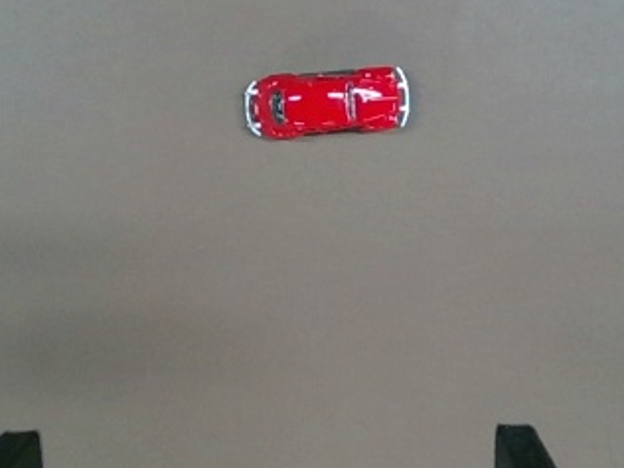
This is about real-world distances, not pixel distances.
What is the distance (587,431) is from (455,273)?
0.164 m

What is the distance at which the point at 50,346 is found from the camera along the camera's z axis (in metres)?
0.600

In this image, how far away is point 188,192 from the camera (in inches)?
22.68

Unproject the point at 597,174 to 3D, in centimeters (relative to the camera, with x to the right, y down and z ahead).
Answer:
(21.5, -4.5, 57.0)

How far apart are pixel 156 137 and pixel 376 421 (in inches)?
10.84

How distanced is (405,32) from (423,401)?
28.2 cm

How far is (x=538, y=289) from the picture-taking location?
1.928 feet

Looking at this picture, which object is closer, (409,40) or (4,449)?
(4,449)

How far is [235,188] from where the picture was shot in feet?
1.887

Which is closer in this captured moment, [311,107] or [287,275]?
[311,107]

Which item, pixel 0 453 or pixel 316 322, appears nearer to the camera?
pixel 0 453

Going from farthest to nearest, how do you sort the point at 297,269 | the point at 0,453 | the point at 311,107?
the point at 297,269 > the point at 311,107 > the point at 0,453

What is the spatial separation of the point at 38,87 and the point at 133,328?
0.640 ft

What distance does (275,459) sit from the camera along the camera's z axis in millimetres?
617

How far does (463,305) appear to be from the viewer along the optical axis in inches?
23.25

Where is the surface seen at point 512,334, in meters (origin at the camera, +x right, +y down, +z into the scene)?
(0.154, 0.076, 0.595)

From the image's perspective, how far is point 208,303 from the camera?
59.3 centimetres

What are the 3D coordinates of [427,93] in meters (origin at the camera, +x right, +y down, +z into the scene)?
(0.086, -0.104, 0.560)

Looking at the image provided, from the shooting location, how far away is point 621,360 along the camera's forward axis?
1.962 feet

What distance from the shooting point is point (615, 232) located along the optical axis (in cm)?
57.8

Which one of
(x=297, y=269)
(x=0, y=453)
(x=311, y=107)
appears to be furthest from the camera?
(x=297, y=269)

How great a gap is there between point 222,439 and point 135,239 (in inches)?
6.68

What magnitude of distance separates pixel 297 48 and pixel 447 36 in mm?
111
